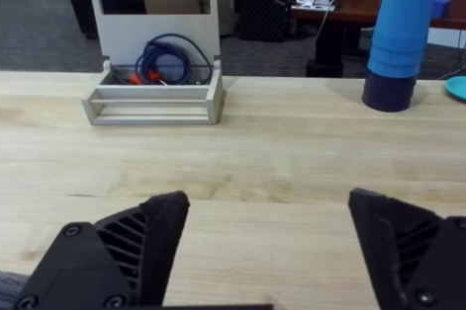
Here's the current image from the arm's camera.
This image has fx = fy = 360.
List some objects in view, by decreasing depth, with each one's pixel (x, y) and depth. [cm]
1. white wooden box: [123, 38], 55.5 cm
2. blue cable: [153, 49], 55.2 cm
3. blue cup: [385, 68], 51.6 cm
4. blue cup: [396, 57], 50.0 cm
5. blue cup: [406, 41], 48.5 cm

